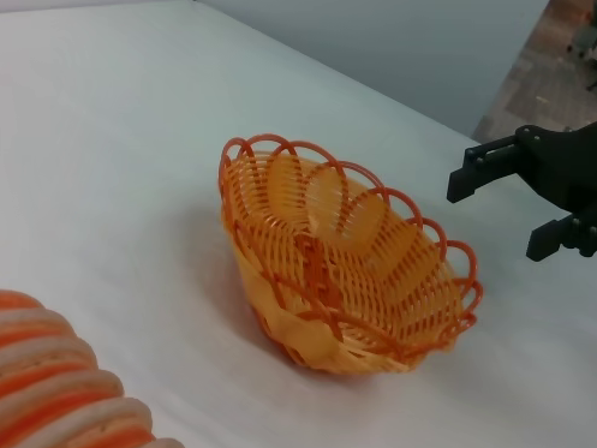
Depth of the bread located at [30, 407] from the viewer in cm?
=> I'd say 20.0 centimetres.
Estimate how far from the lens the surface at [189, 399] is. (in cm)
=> It's 28.3 centimetres away.
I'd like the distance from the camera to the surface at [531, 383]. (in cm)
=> It's about 40.1 centimetres away.
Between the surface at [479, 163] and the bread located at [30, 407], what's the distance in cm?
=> Roughly 29.6 centimetres.
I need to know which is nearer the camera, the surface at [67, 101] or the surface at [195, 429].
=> Pretty sure it's the surface at [195, 429].
